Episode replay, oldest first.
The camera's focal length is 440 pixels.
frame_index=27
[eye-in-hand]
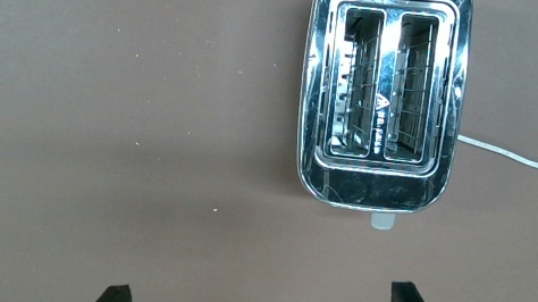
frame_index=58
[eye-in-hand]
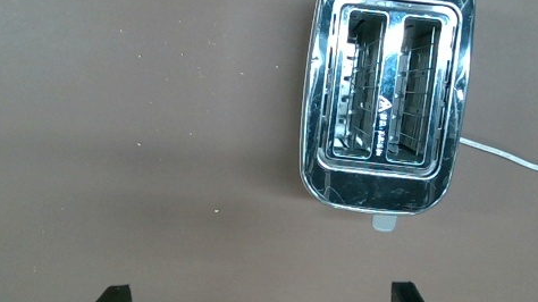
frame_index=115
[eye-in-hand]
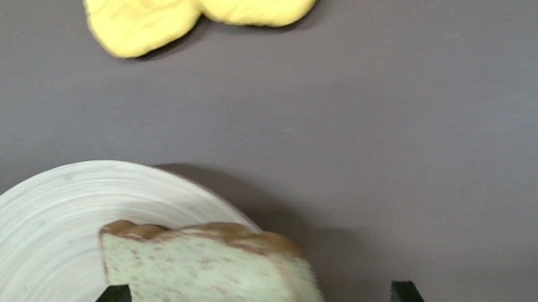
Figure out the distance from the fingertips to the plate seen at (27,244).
Approx. 21.4 centimetres

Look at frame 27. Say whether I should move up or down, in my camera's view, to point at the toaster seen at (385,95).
Up

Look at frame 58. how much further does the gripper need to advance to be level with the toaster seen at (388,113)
Approx. 26.6 centimetres

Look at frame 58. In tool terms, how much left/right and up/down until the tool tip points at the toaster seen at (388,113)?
Right 10.7 centimetres; up 4.7 centimetres

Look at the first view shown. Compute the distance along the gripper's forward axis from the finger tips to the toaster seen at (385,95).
Approx. 26.5 centimetres

